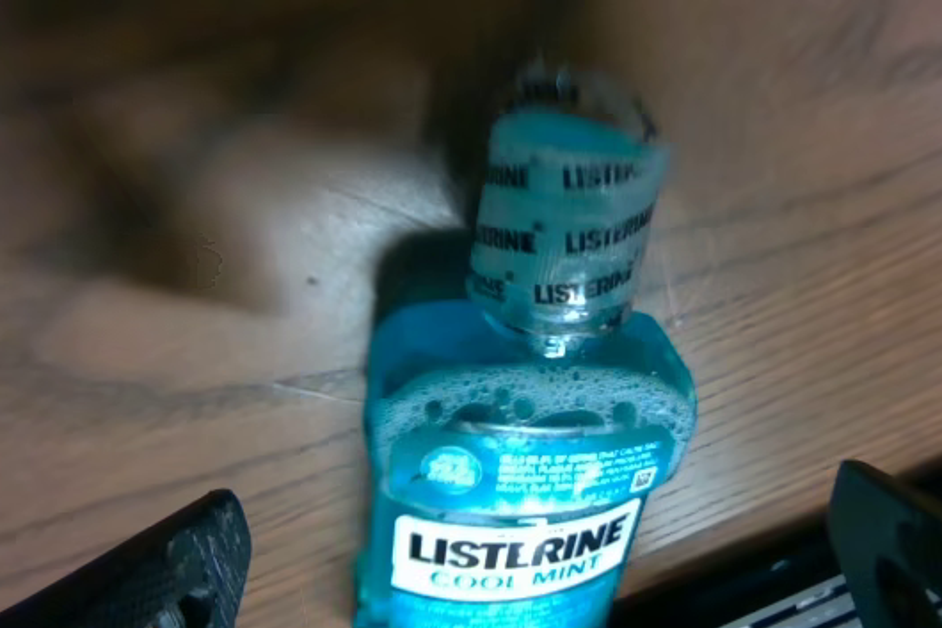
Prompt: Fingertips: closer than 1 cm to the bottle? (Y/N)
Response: N

